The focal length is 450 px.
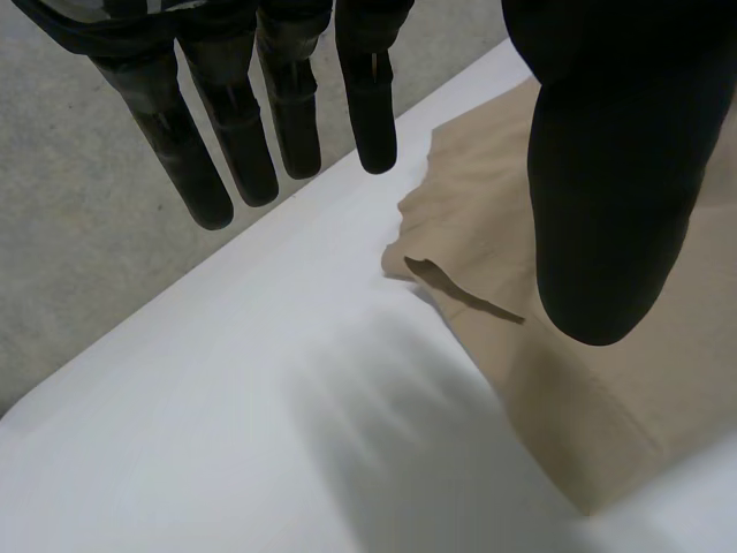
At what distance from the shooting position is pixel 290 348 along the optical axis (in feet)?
1.171

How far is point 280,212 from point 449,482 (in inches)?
21.45

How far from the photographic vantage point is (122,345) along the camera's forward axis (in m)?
0.581

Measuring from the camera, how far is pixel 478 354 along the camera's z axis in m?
0.255

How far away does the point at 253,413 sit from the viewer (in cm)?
31.7

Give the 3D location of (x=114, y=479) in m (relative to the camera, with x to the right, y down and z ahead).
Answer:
(-0.194, 0.152, 0.341)

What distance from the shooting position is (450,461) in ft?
0.694

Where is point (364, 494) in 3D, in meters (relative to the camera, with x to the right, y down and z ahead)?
(-0.003, 0.105, 0.221)

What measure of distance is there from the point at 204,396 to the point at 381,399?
176 millimetres

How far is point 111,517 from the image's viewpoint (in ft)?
1.007

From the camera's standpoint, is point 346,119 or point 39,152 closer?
point 39,152

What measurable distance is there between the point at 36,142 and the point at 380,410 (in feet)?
1.910

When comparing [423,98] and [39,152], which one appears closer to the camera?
[39,152]

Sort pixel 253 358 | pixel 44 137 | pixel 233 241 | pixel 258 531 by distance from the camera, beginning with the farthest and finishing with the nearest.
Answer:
1. pixel 233 241
2. pixel 44 137
3. pixel 253 358
4. pixel 258 531

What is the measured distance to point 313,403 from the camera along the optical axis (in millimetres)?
293

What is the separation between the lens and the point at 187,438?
0.333m

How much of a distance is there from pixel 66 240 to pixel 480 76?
0.647 m

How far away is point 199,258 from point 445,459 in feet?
1.887

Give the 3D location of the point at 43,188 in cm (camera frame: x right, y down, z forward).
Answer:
(-42.5, -12.0, 58.3)

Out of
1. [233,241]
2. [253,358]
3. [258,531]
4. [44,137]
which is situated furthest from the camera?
[233,241]

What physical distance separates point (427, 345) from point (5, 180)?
1.944ft

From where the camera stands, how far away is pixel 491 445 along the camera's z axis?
0.682 feet

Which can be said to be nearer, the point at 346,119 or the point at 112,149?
the point at 112,149
